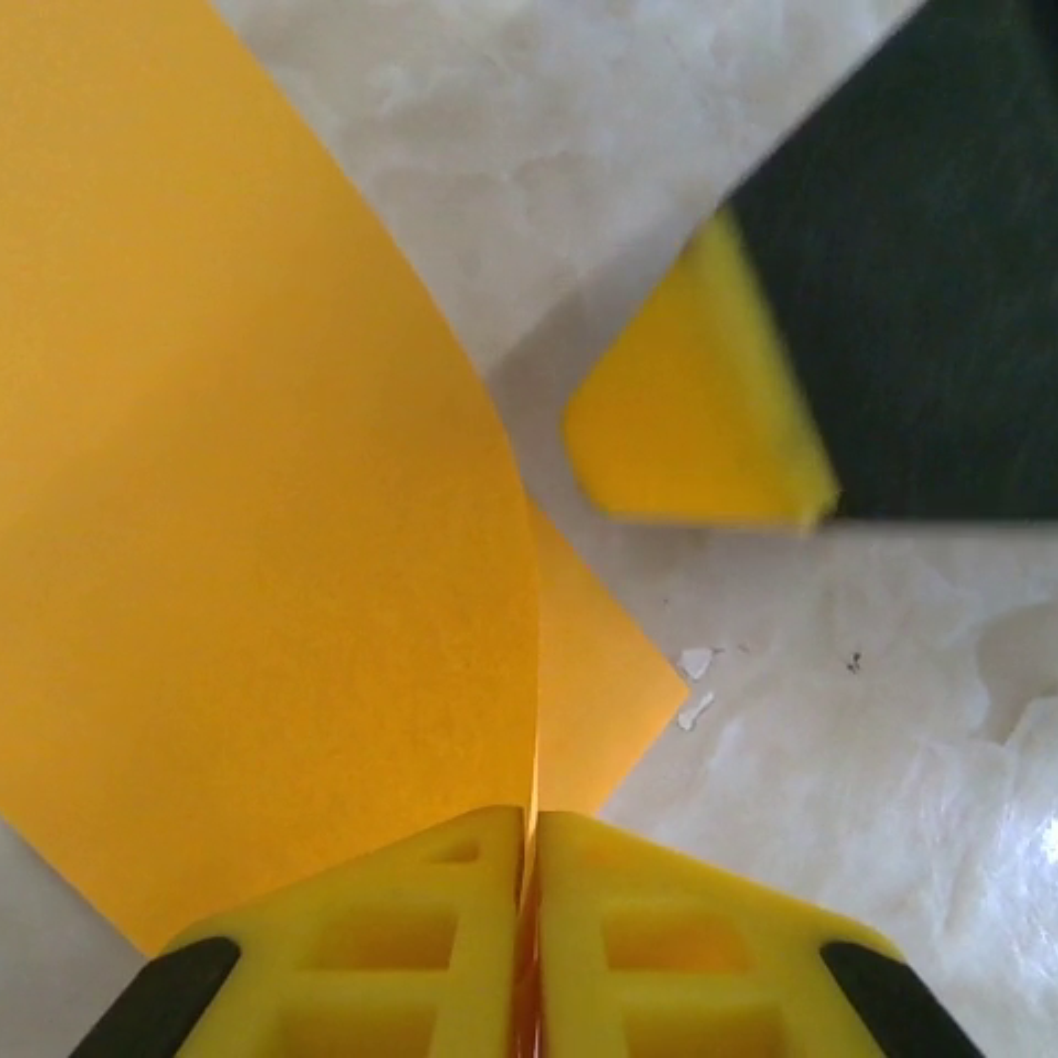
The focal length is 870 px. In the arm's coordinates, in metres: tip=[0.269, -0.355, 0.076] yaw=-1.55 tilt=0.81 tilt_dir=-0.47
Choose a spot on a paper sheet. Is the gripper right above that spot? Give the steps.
Paper sheet: at (181, 545)
Going straight down, the gripper lands at: (373, 814)
Gap right in the picture ≈ -0.034 m
Gap up in the picture ≈ 0.043 m
Picture right, in the arm's axes = (cos(yaw), sin(yaw)) = (cos(-1.55), sin(-1.55)) = (0.021, -1.000)
Picture up, in the arm's axes = (-sin(yaw), cos(yaw)) = (1.000, 0.021)
Move = gap right × picture right + gap up × picture up = -0.034 × (0.021, -1.000) + 0.043 × (1.000, 0.021) = (0.042, 0.035) m
New position = tip + move = (0.269, -0.355) + (0.042, 0.035) = (0.311, -0.320) m
Length of the move = √(0.042² + 0.035²) = 0.055 m
Lined up (within 0.02 m)? 0.055 ≥ 0.02, so no
